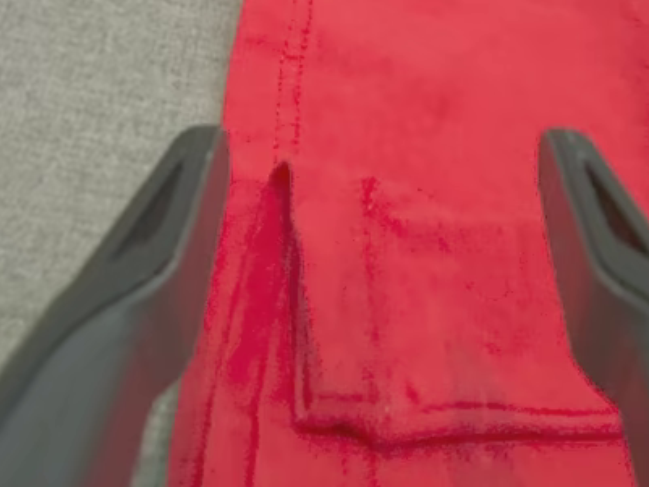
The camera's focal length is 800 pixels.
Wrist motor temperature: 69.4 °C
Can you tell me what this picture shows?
Two dark gripper fingers reach over a piece of red fabric with stitched seams and a folded edge, lying on a grey woven surface.
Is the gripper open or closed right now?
The gripper is open.
I'd like the distance from the camera to the hem seen at (361, 314). Use centimetres. Leave out the unit.
13.2
Which of pixel (21, 406) and pixel (272, 343) is at the front, depth-wise?
pixel (21, 406)
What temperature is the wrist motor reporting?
69.4 °C
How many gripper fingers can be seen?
Two fingers
What is the Euclidean distance between pixel (272, 343) and the hem seen at (361, 314)? Use centimetres. Leave out the unit.
1.5
In this image, which is closer: pixel (308, 405) or pixel (207, 2)?
pixel (308, 405)
